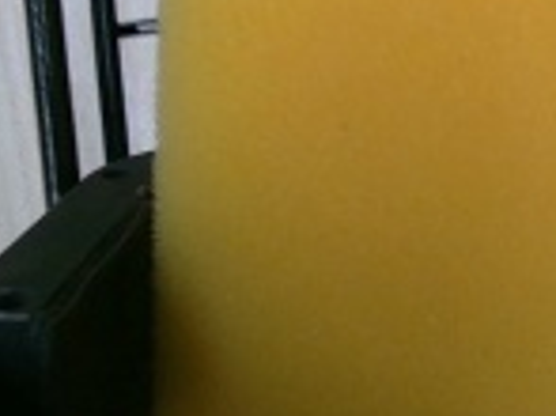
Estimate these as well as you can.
### How far is the point at (440,62) from where the picture was taken?
6.1 centimetres.

### Say the depth of the point at (24,206).
15.5 centimetres.

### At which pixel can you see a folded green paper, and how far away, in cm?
Not visible.

### Locate a yellow sponge with one point.
(550,134)

